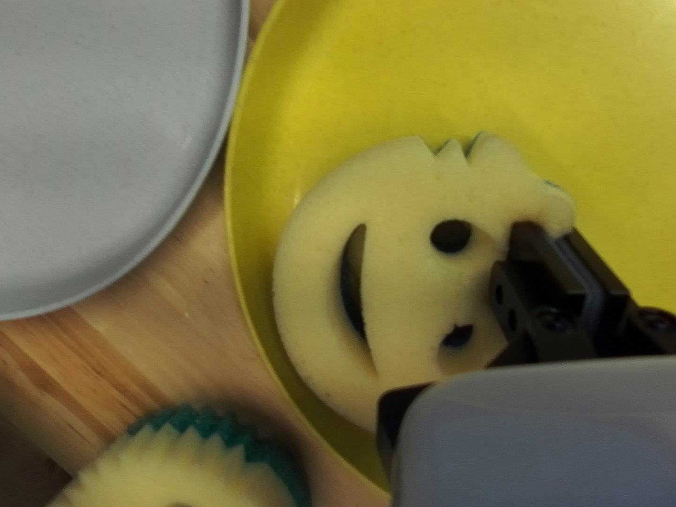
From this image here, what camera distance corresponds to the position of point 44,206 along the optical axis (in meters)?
0.214

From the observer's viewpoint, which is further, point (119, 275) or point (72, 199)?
point (72, 199)

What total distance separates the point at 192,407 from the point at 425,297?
0.127 metres

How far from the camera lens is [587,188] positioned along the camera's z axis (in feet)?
0.596

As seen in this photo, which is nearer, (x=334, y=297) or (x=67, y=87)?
(x=334, y=297)

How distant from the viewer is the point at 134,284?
21.8 cm

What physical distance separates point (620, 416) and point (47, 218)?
222 millimetres

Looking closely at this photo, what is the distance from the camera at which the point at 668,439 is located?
0.065m

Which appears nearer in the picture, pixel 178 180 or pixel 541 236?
pixel 541 236

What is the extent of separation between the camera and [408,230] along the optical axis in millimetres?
158

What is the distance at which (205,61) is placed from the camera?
0.193 metres

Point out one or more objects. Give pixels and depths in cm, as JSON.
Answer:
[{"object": "yellow plate", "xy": [417, 66], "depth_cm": 18.2}, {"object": "pale yellow sponge", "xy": [403, 272], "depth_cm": 16.1}]

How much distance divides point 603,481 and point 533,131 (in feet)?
0.477

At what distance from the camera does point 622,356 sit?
0.112 meters

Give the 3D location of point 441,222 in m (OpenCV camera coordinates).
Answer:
(0.033, -0.010, 0.156)

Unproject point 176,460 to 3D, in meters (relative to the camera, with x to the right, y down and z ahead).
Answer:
(-0.062, 0.079, 0.190)

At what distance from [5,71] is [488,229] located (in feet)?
0.657

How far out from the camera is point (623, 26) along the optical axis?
0.559 feet
